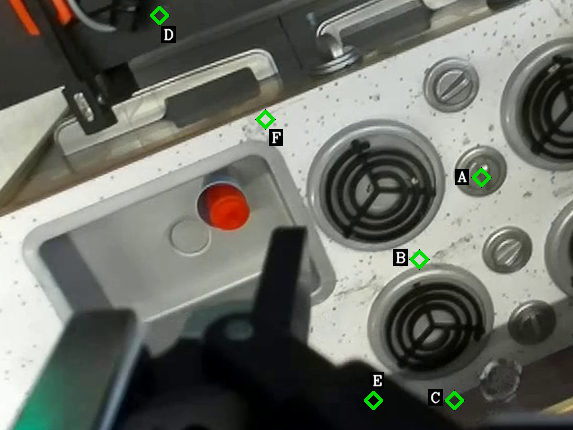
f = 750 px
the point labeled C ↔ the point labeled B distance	16.8 centimeters
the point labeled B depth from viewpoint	73.5 centimeters
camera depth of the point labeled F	67.5 centimeters
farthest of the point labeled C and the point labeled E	The point labeled C
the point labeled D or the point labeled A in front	The point labeled D
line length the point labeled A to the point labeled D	35.2 centimeters
